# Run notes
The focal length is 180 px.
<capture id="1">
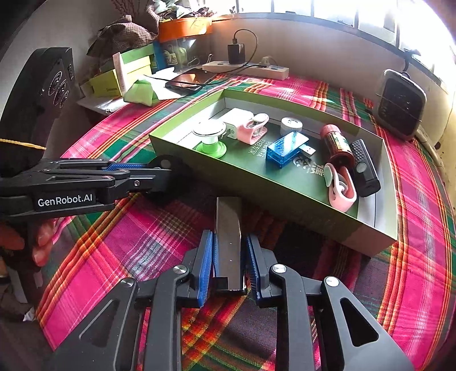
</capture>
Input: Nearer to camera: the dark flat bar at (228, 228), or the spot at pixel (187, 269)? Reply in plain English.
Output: Looking at the dark flat bar at (228, 228) and the spot at pixel (187, 269), what sits nearer the lens is the spot at pixel (187, 269).
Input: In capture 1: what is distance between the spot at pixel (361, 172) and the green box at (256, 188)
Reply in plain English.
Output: The actual distance between the spot at pixel (361, 172) and the green box at (256, 188) is close to 11.4 cm.
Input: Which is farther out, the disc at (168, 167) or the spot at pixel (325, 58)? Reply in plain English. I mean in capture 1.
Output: Between the disc at (168, 167) and the spot at pixel (325, 58), the greater distance from the camera belongs to the spot at pixel (325, 58).
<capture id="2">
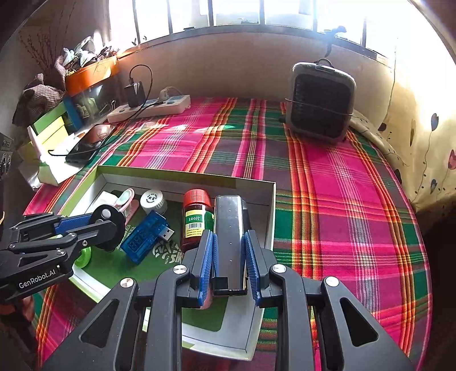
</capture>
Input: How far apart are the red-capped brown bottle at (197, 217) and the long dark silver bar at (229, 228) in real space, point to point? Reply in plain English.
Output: From the red-capped brown bottle at (197, 217) to the long dark silver bar at (229, 228) it is 3.3 cm.
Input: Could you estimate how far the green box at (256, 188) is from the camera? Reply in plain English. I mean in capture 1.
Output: The green box at (256, 188) has a depth from the camera of 12.8 cm.
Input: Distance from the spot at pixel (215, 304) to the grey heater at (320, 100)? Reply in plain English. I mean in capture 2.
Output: The grey heater at (320, 100) and the spot at pixel (215, 304) are 30.1 cm apart.
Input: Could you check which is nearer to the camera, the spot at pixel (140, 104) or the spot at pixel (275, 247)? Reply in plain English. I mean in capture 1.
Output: From the camera's viewpoint, the closer of the spot at pixel (140, 104) and the spot at pixel (275, 247) is the spot at pixel (275, 247).
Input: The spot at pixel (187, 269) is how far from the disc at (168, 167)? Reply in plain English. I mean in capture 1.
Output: Going straight from the disc at (168, 167) to the spot at pixel (187, 269) covers 10.4 cm.
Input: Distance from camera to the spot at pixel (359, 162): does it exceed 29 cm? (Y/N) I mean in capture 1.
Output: N
